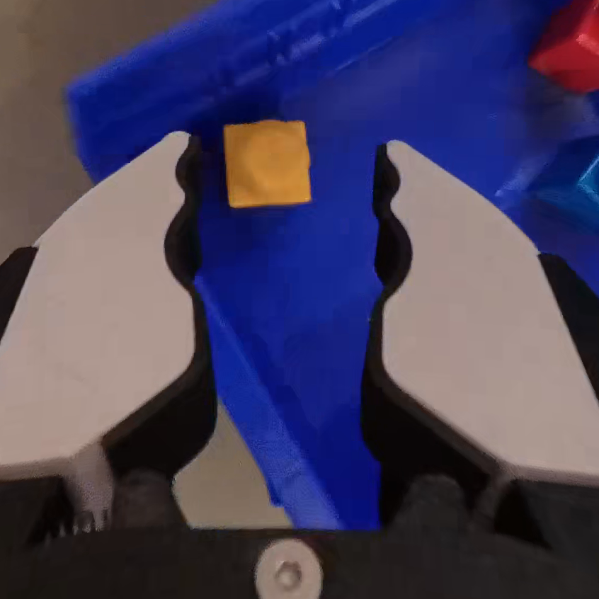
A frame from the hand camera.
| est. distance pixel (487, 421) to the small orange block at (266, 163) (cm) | 15.0 |
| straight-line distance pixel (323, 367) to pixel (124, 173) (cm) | 17.1 |
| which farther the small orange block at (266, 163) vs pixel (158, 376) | small orange block at (266, 163) |
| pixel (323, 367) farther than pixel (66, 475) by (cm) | 19.7 |
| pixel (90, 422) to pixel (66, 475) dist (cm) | 0.6 |
